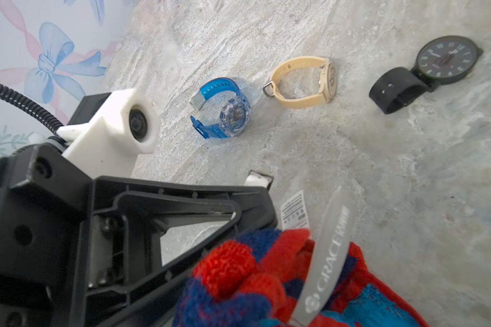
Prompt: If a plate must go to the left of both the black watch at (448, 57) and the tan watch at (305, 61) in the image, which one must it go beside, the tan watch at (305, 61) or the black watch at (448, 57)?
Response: The tan watch.

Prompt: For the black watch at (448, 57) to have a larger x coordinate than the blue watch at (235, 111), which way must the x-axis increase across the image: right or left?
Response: Right.

